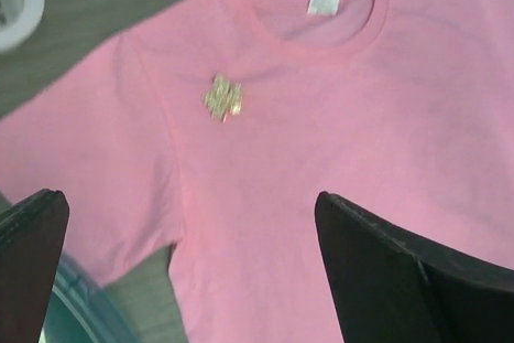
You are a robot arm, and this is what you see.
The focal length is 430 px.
Width of the gold brooch please. [mm]
36 millimetres.
How far are the shirt seen at (x=403, y=104) and the gold brooch seen at (x=222, y=100) from each other in mm?
196 millimetres.
